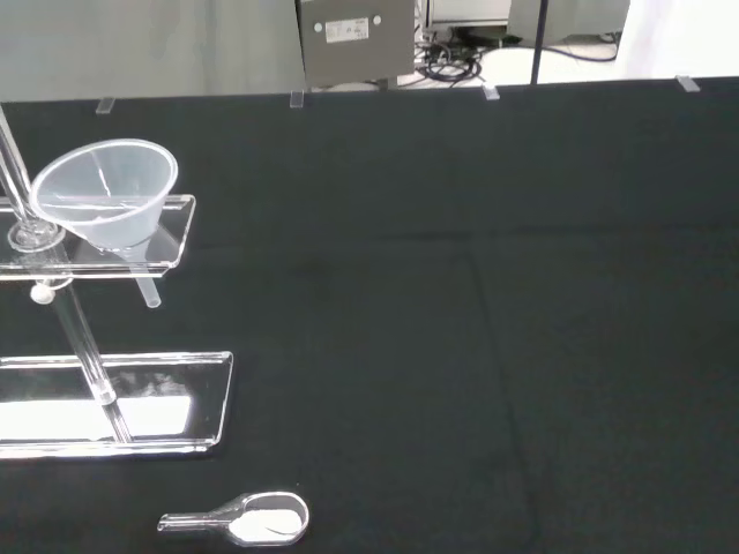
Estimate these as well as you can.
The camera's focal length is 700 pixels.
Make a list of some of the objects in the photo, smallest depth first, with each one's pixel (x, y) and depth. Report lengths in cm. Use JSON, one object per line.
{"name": "translucent plastic funnel", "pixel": [112, 195], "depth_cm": 47.2}
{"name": "clear plastic scoop", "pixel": [270, 518], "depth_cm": 51.0}
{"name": "clear acrylic funnel stand", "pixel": [88, 403], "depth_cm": 59.3}
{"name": "gray metal box", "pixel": [343, 40], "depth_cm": 178.7}
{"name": "black cable bundle", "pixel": [453, 62], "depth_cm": 221.3}

